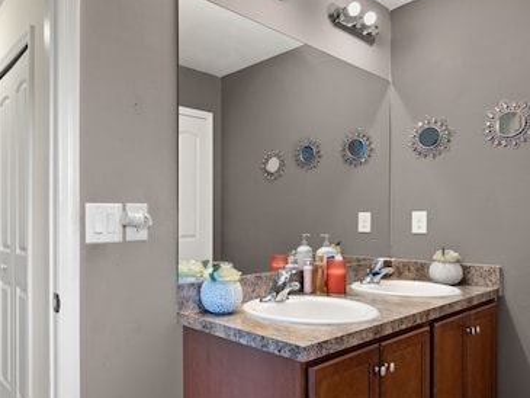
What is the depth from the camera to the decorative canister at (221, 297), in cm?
154.0
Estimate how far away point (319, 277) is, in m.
2.054
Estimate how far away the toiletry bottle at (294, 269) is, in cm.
198.5
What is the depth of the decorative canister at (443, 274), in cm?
221.1
